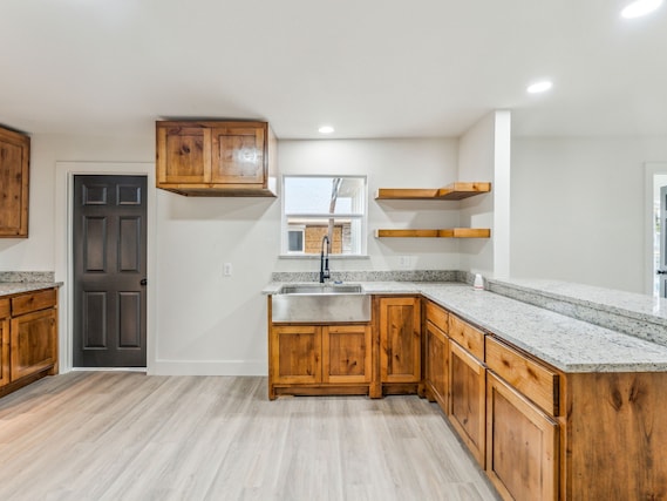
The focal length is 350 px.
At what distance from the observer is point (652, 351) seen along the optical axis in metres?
1.36

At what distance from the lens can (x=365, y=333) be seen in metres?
2.94

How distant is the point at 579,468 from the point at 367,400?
6.00 feet

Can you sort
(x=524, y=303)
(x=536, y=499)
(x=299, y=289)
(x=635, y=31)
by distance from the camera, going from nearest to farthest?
(x=536, y=499) < (x=635, y=31) < (x=524, y=303) < (x=299, y=289)

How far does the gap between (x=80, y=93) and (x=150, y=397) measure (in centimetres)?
241

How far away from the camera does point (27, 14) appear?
64.4 inches

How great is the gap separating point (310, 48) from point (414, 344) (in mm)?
2282

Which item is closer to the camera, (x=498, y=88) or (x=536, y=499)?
(x=536, y=499)

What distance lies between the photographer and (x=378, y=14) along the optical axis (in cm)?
165

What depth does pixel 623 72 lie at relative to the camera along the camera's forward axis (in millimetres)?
2223

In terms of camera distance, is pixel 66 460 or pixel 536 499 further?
pixel 66 460

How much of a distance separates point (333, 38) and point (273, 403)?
2.60 m

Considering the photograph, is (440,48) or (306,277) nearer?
(440,48)

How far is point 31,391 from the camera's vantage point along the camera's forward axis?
3044mm

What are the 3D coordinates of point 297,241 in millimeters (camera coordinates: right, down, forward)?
(-376, -97, 3641)

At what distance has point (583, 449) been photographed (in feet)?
4.09

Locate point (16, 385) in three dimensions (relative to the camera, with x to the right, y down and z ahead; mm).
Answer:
(-2746, 1168, 3034)

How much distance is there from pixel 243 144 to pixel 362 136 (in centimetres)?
119

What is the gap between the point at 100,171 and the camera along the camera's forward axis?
11.4ft

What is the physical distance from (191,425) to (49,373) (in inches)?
77.1

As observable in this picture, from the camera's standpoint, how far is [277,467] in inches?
80.6

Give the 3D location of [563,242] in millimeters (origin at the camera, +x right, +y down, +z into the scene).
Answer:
(2311, -83, 3609)

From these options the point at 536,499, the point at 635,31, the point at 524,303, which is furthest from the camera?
the point at 524,303
